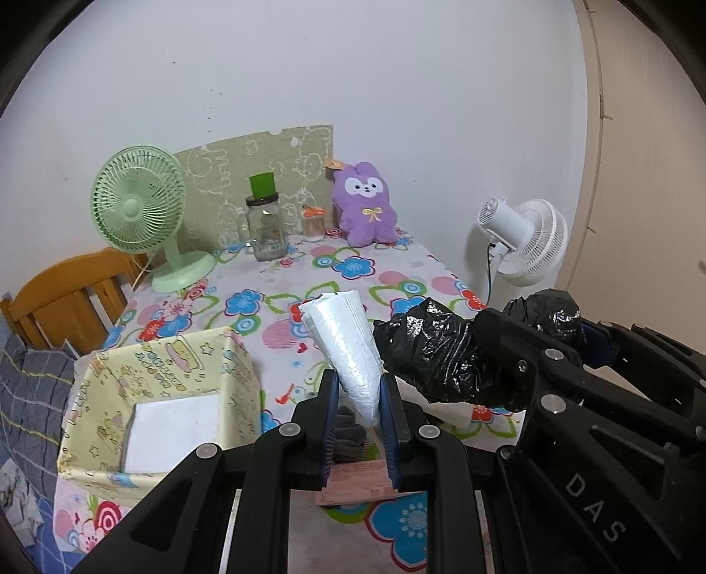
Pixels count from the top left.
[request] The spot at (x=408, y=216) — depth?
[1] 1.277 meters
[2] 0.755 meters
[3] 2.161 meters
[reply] [2] 0.755 meters
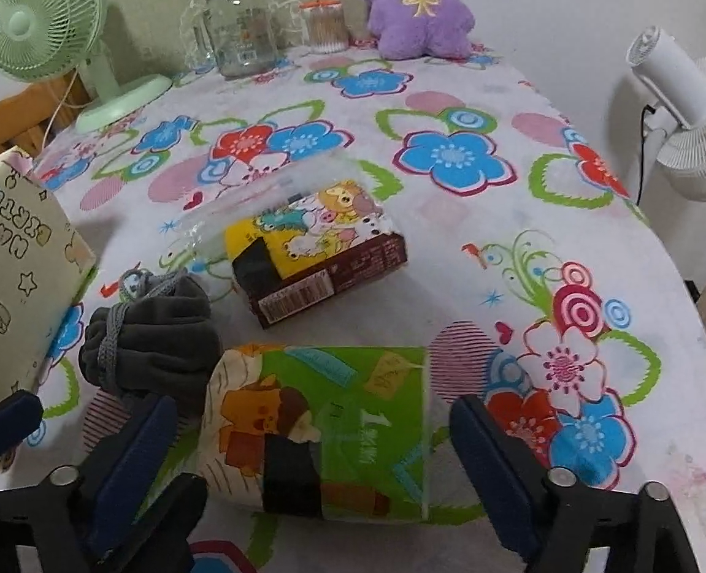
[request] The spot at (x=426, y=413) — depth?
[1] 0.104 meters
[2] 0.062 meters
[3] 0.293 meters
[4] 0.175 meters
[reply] [1] 0.104 meters
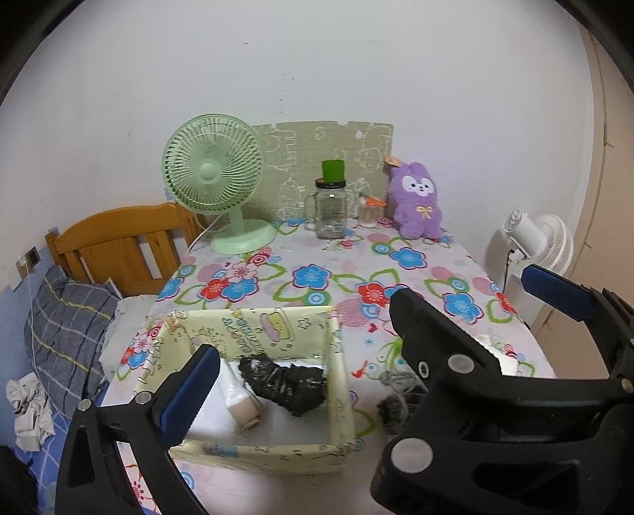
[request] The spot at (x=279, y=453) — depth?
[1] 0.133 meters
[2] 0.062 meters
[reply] [1] 0.133 meters
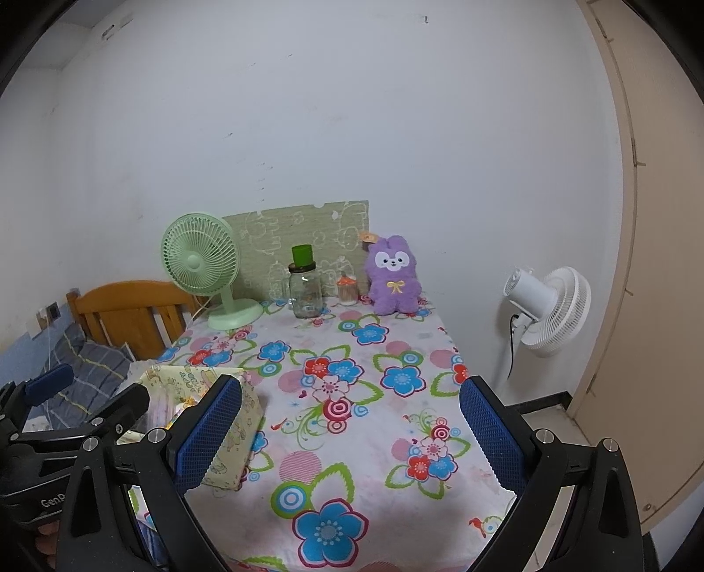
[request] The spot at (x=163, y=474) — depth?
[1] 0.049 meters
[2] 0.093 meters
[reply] [1] 0.049 meters
